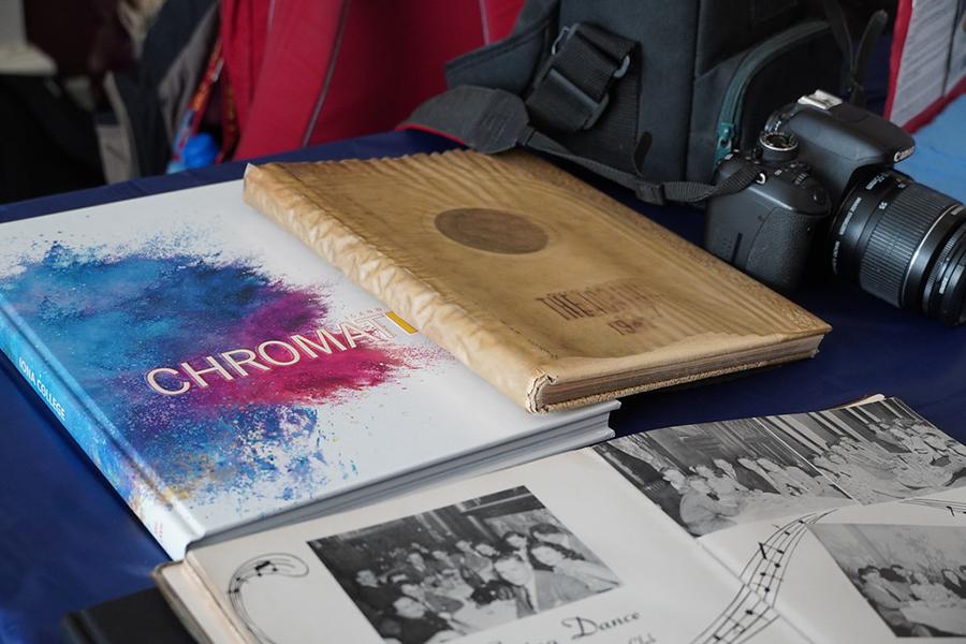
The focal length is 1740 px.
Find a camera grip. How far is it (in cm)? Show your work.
Position in the image: (780, 248)
Edges: (766, 283), (796, 210)
Span in pixels = √((796 - 766)² + (283 - 210)²) = 79 px
Real span ≈ 4.2 cm
Distance from the camera = focal length × real span / span in pixels = 1740 × 4.2 / 79 = 92.5 cm
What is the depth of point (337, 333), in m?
0.851
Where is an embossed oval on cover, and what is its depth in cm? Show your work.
Position in the image: (492, 230)
Edges: (436, 220), (549, 240)
Span in pixels = √((549 - 436)² + (240 - 220)²) = 115 px
Real span ≈ 6.2 cm
Distance from the camera = focal length × real span / span in pixels = 1740 × 6.2 / 115 = 93.8 cm
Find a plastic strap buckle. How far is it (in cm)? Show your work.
Position in the image: (571, 86)
Edges: (555, 40), (601, 113)
Span in pixels = √((601 - 555)² + (113 - 40)²) = 86 px
Real span ≈ 5.2 cm
Distance from the camera = focal length × real span / span in pixels = 1740 × 5.2 / 86 = 105.2 cm
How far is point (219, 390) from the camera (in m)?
0.801
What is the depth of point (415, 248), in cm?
90.3
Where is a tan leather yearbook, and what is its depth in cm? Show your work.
Position in the image: (532, 275)
Edges: (245, 180), (807, 356)
Span in pixels = √((807 - 245)² + (356 - 180)²) = 589 px
Real span ≈ 30.3 cm
Distance from the camera = focal length × real span / span in pixels = 1740 × 30.3 / 589 = 89.5 cm
